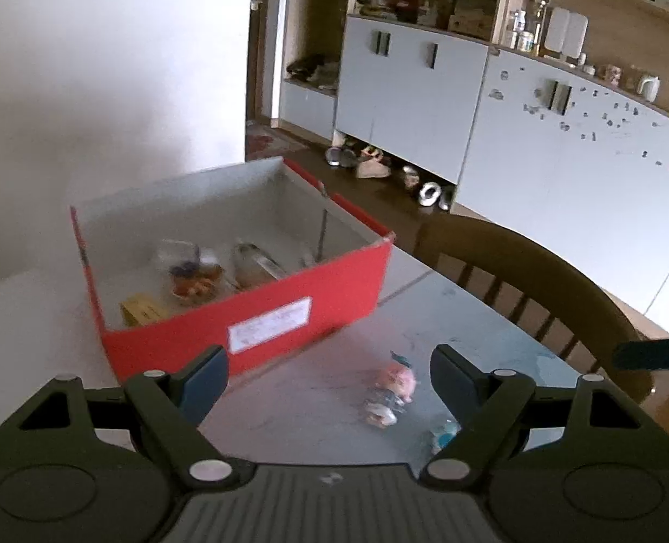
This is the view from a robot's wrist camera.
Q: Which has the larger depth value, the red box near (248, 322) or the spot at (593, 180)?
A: the spot at (593, 180)
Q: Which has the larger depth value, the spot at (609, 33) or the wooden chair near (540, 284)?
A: the spot at (609, 33)
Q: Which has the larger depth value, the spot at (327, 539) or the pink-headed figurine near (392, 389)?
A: the pink-headed figurine near (392, 389)
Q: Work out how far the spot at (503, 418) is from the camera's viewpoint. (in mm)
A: 76 mm
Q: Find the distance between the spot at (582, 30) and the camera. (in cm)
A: 147.1 cm
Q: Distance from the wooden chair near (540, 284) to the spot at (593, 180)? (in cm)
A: 137.5 cm
